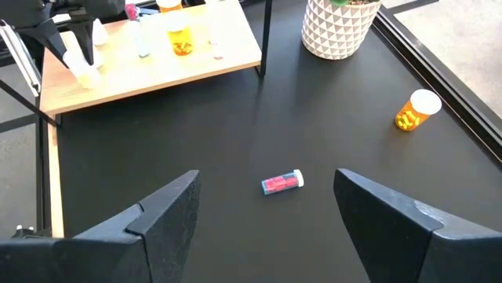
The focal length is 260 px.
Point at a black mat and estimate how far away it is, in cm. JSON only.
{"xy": [236, 134], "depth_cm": 45.7}
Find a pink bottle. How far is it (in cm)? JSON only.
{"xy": [281, 181], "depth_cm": 39.7}
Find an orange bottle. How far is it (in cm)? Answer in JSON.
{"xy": [415, 108], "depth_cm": 41.0}
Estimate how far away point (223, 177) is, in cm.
42.0
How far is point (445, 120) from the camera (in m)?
0.468
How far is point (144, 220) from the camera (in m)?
0.065
